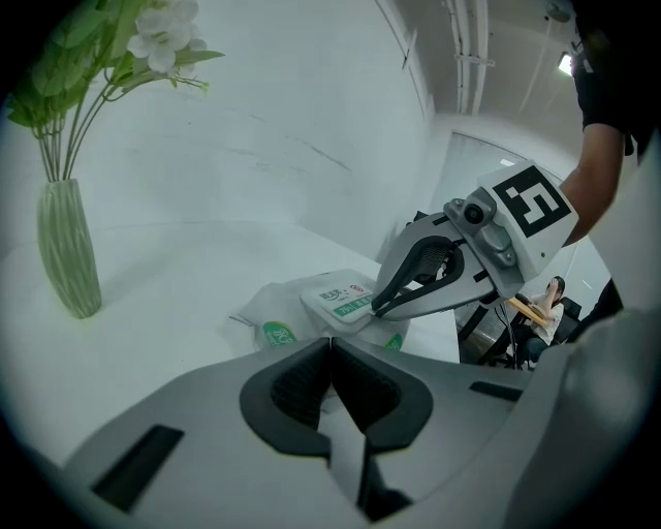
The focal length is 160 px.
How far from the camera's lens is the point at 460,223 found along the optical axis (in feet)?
0.396

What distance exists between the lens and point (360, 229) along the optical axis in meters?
1.201

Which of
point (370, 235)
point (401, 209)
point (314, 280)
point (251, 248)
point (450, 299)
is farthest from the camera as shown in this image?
point (401, 209)

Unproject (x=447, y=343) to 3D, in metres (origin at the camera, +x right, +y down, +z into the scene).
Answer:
(0.196, 0.133, 0.209)

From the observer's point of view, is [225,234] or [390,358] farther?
[225,234]

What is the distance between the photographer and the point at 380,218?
1430mm

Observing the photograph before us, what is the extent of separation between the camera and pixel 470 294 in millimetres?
104

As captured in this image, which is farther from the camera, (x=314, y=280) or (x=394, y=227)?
(x=394, y=227)

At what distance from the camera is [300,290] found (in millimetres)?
153

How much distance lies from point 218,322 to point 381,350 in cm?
16.3

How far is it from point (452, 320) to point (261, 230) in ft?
1.809

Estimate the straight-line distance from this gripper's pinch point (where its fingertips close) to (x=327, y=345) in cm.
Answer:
1.5

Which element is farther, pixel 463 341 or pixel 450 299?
pixel 463 341

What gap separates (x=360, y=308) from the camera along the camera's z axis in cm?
14.9

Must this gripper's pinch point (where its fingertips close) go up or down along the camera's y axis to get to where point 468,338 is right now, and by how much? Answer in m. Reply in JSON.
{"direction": "down", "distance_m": 0.907}

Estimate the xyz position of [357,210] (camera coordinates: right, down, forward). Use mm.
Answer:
(186, -372, 1031)

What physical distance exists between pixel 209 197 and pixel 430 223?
512mm

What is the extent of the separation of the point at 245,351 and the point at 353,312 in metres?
0.111

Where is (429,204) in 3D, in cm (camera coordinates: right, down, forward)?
(144.7, -88.9, 199.4)

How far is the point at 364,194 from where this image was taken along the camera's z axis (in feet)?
3.294

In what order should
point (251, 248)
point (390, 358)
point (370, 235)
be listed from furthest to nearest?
point (370, 235) > point (251, 248) > point (390, 358)

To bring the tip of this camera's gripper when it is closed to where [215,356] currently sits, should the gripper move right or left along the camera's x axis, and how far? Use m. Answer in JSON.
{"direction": "left", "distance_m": 0.112}

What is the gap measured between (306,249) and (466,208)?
14.11 inches

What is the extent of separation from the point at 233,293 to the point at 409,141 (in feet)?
6.117

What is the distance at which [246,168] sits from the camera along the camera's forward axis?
39.7 centimetres

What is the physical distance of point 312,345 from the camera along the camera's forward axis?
94 millimetres

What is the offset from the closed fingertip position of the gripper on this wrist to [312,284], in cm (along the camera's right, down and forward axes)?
(-2.8, -3.1, 5.8)
